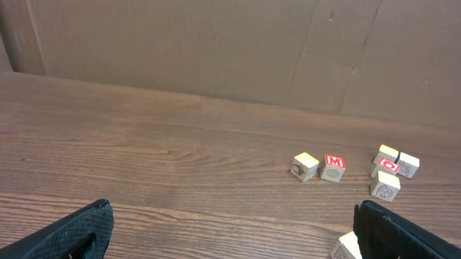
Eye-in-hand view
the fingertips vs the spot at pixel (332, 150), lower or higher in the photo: lower
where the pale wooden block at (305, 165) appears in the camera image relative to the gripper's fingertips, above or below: above
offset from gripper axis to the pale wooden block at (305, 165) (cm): 11.5 to the right, 13.8 down
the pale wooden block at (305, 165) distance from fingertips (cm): 29.3
